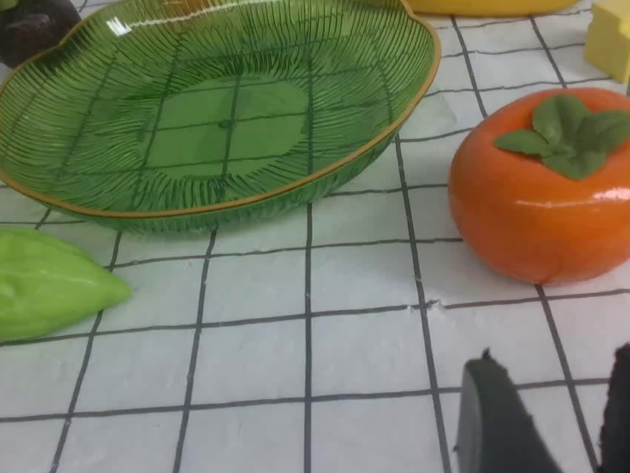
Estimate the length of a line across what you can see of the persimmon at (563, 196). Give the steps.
Actual span: about 7.4 cm
Opposite edges: (554, 89), (571, 282)
Span in pixels = sqrt((571 - 554)^2 + (282 - 89)^2) = 194 px
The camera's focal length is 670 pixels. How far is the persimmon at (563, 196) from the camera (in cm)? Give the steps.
Depth = focal length * actual span / span in pixels = 670 * 7.4 / 194 = 25.6 cm
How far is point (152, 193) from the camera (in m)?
0.36
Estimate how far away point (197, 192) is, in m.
0.35
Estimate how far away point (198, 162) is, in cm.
37.6
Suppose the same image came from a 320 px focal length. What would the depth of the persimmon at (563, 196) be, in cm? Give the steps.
Depth = focal length * actual span / span in pixels = 320 * 7.4 / 194 = 12.2 cm
